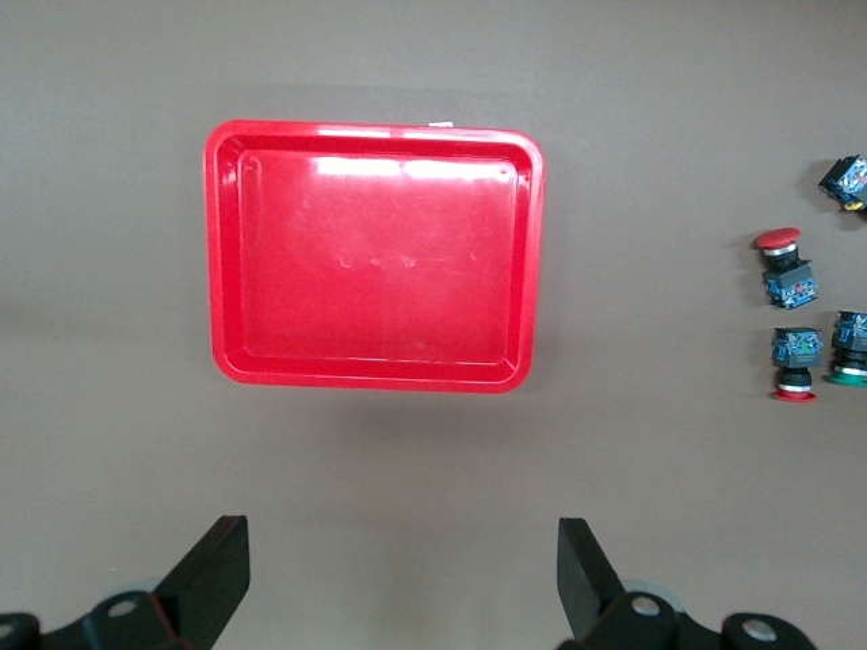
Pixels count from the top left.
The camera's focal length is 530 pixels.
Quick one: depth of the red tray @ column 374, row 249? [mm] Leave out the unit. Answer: 549
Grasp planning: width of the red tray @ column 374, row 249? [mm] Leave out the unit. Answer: 328
